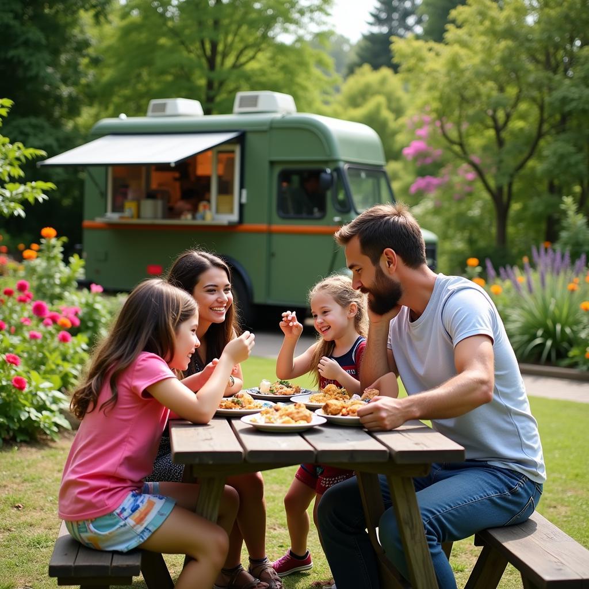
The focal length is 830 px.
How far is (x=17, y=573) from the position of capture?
3.65 m

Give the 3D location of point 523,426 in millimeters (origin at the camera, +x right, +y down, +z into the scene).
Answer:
(838, 484, 3027)

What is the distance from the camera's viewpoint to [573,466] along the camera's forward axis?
18.6 feet

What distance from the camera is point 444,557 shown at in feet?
9.18

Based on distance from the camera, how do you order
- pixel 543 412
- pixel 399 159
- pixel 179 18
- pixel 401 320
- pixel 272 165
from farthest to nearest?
pixel 399 159
pixel 179 18
pixel 272 165
pixel 543 412
pixel 401 320

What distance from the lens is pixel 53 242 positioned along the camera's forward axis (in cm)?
916

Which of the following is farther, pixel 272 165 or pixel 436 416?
pixel 272 165

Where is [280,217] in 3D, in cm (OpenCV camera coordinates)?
(-20, -114, 1216)

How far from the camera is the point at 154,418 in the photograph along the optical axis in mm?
2949

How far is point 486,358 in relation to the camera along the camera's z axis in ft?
9.45

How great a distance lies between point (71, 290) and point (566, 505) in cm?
587

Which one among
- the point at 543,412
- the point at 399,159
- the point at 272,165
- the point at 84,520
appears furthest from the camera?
the point at 399,159

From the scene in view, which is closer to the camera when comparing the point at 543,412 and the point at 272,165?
the point at 543,412

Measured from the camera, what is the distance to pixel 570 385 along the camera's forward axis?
30.3ft

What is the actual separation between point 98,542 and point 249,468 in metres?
0.58

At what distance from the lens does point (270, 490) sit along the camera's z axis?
199 inches

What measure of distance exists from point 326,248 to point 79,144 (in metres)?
10.8

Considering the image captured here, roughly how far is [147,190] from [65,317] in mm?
7165

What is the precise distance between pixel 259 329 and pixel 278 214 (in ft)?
6.36

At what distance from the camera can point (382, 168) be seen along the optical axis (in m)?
12.8

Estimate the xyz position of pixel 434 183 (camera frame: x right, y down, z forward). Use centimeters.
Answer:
(348, -277, 2055)

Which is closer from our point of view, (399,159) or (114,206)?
(114,206)

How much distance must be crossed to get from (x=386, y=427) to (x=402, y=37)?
54.4 m
